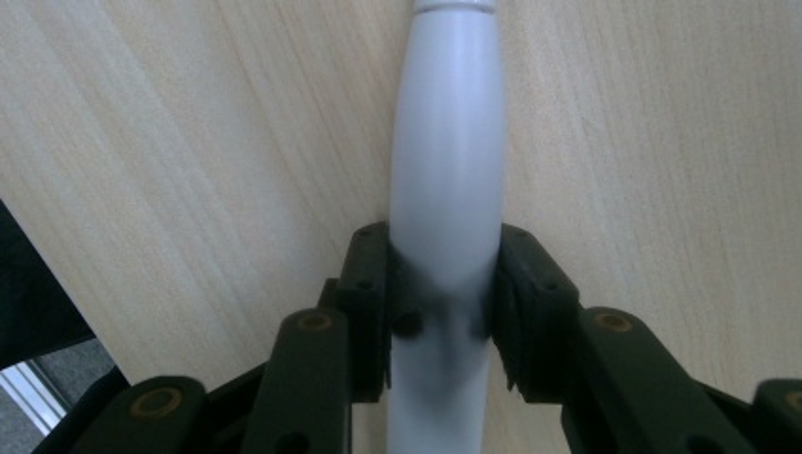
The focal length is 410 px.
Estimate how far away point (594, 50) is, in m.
0.10
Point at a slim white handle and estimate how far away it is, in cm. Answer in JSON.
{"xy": [449, 144], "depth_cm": 7.9}
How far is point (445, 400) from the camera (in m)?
0.09
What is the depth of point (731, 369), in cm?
13.3
